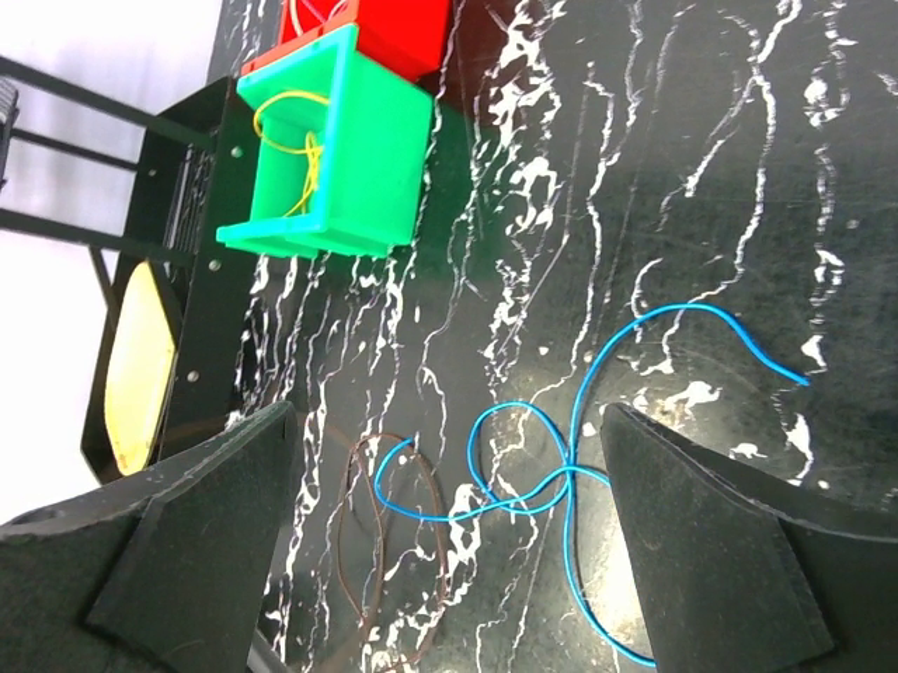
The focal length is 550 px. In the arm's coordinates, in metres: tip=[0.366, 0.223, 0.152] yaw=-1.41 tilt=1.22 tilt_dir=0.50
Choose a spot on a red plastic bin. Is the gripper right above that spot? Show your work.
Red plastic bin: pixel (400, 31)
Where the gripper would land: (656, 431)
Offset right in the image ≈ -0.116 m
Offset up in the image ≈ 0.252 m
Image right, in the arm's axes = (cos(yaw), sin(yaw)) = (cos(-1.41), sin(-1.41)) = (0.160, -0.987)
Image up, in the arm's axes = (-sin(yaw), cos(yaw)) = (0.987, 0.160)
Move = offset right × image right + offset up × image up = -0.116 × (0.160, -0.987) + 0.252 × (0.987, 0.160) = (0.230, 0.155) m
New position = tip + move = (0.366, 0.223) + (0.230, 0.155) = (0.596, 0.378) m
Distance to move = √(0.230² + 0.155²) = 0.277 m
Lined up (within 0.02 m)? 0.277 ≥ 0.02, so no
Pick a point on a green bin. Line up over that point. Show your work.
Green bin: pixel (372, 129)
Where the gripper would land: (656, 431)
Offset right in the image ≈ -0.132 m
Offset up in the image ≈ 0.186 m
Image right, in the arm's axes = (cos(yaw), sin(yaw)) = (cos(-1.41), sin(-1.41)) = (0.160, -0.987)
Image up, in the arm's axes = (-sin(yaw), cos(yaw)) = (0.987, 0.160)
Move = offset right × image right + offset up × image up = -0.132 × (0.160, -0.987) + 0.186 × (0.987, 0.160) = (0.162, 0.160) m
New position = tip + move = (0.366, 0.223) + (0.162, 0.160) = (0.528, 0.383) m
Distance to move = √(0.162² + 0.160²) = 0.228 m
Already lined up (within 0.02 m)? 0.228 ≥ 0.02, so no
